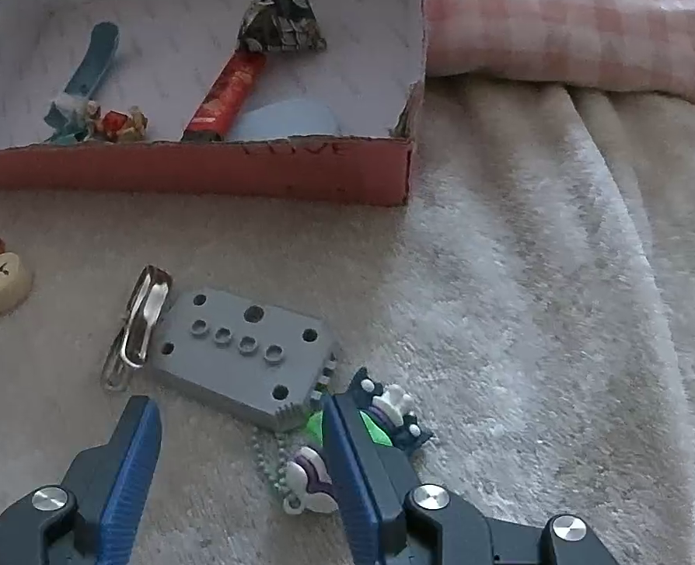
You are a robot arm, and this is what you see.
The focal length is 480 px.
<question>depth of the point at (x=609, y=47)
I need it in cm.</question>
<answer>22.9</answer>
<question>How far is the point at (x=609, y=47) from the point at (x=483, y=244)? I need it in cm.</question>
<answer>16.3</answer>
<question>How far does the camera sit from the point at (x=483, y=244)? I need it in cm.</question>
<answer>19.7</answer>
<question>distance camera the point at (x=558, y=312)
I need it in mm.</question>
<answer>172</answer>
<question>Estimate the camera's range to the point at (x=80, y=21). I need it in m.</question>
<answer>0.274</answer>
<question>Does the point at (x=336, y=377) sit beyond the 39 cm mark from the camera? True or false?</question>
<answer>false</answer>
